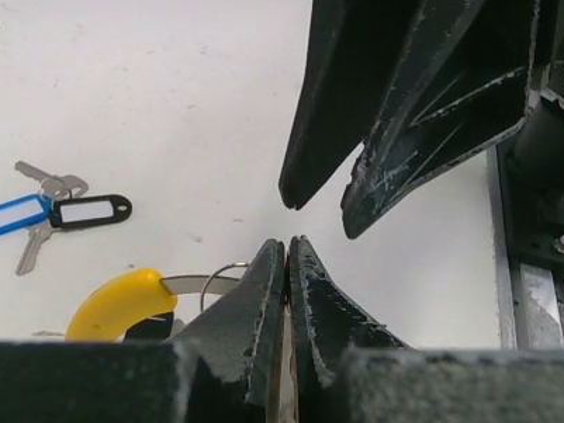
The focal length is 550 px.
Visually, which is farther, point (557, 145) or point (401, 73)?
point (557, 145)

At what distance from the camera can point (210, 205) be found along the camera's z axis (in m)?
0.36

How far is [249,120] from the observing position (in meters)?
0.43

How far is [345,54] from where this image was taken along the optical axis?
176 mm

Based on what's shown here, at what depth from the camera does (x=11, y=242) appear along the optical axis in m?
0.32

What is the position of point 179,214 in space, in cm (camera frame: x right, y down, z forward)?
(-6.5, 0.2, 35.0)

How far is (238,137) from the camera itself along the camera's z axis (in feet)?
1.36

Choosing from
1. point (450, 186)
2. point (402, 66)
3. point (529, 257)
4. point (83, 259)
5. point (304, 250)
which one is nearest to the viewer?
point (304, 250)

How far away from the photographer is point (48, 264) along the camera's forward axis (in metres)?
0.31

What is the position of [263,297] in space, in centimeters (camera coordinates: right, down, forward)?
(-0.3, 1.5, 10.1)

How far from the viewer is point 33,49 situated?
1.507ft

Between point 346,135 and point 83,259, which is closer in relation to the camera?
point 346,135

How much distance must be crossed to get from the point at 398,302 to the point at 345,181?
10.6cm

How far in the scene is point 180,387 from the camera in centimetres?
3.4

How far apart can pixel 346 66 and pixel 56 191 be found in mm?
234

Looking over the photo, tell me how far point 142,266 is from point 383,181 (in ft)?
0.62

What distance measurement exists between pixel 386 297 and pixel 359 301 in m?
0.02

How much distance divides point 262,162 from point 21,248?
0.549 ft

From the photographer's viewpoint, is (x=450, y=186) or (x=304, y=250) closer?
(x=304, y=250)

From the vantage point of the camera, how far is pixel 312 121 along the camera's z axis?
17.6 cm

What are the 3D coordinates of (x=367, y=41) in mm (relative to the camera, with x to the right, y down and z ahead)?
(29, -57, 181)

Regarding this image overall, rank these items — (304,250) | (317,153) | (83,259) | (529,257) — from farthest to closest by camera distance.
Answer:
(529,257) → (83,259) → (317,153) → (304,250)

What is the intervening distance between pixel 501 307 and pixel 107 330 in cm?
24.5
